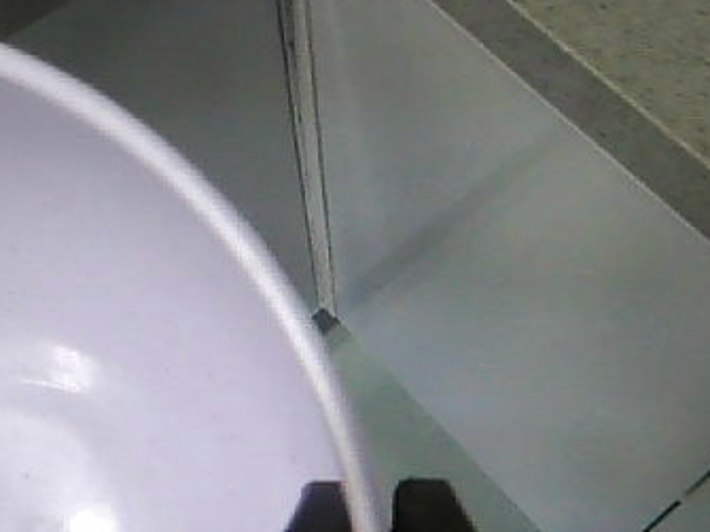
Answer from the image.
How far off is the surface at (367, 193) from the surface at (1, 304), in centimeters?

about 65.2 cm

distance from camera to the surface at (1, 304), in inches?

about 6.3 in

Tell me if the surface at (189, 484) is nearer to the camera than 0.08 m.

nope

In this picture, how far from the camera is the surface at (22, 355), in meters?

about 0.164 m

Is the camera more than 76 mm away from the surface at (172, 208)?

yep

